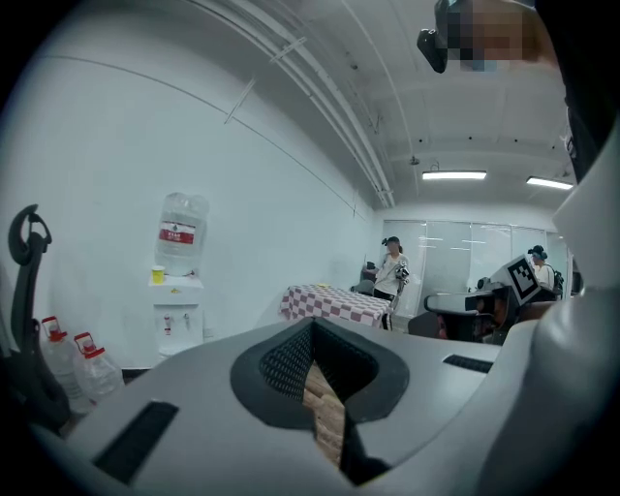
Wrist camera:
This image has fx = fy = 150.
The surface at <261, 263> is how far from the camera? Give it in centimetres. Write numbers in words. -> one hundred twenty-nine centimetres
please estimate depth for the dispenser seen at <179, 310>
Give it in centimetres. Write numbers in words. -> sixty centimetres
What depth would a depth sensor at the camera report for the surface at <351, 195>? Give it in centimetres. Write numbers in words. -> two hundred sixty-one centimetres
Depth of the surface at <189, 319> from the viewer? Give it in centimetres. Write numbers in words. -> sixty-four centimetres
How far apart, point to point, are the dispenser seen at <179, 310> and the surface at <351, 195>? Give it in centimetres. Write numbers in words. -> two hundred eighty-two centimetres
